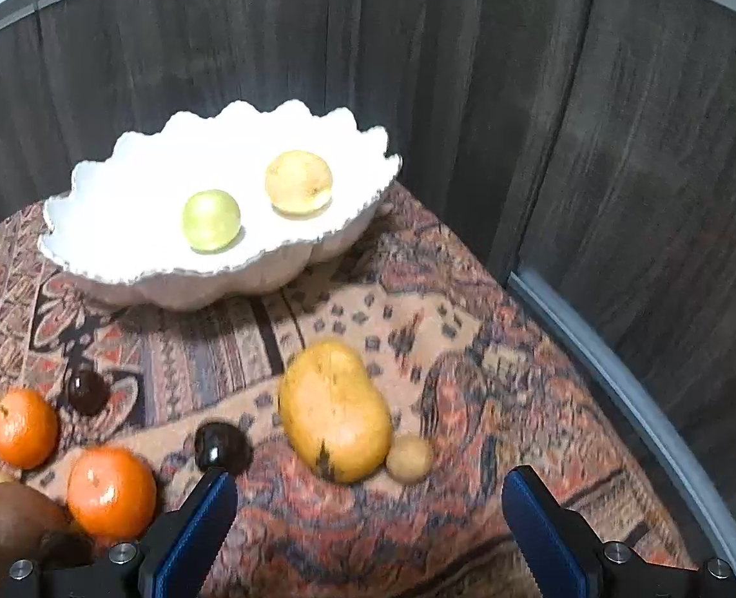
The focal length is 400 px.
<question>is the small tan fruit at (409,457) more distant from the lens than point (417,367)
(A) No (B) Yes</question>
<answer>(A) No</answer>
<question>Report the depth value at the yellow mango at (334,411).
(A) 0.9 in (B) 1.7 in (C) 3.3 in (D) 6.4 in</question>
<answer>(D) 6.4 in</answer>
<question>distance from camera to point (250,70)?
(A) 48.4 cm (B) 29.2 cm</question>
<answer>(A) 48.4 cm</answer>
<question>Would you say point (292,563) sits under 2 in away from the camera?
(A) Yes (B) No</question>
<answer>(B) No</answer>
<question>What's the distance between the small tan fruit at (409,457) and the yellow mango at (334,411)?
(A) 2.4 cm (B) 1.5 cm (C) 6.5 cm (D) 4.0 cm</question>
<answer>(D) 4.0 cm</answer>
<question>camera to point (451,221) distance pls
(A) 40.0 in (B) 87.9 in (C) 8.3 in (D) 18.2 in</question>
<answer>(D) 18.2 in</answer>
